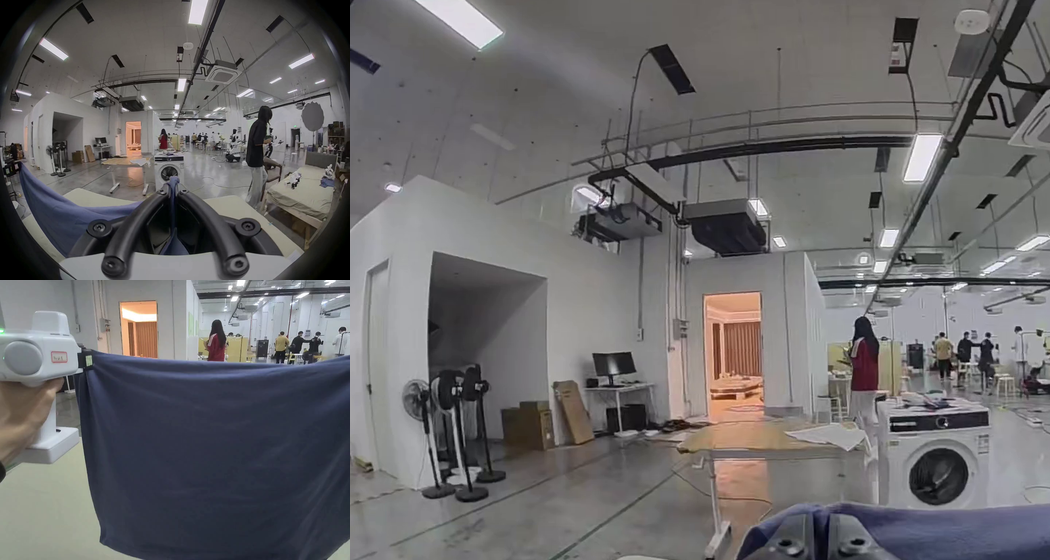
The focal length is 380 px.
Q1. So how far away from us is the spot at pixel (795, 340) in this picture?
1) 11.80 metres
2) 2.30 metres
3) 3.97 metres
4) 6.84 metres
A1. 4

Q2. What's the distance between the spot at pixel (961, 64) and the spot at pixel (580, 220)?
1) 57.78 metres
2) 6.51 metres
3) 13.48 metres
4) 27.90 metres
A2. 2

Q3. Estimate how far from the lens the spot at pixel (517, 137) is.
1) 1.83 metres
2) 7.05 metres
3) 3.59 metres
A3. 2

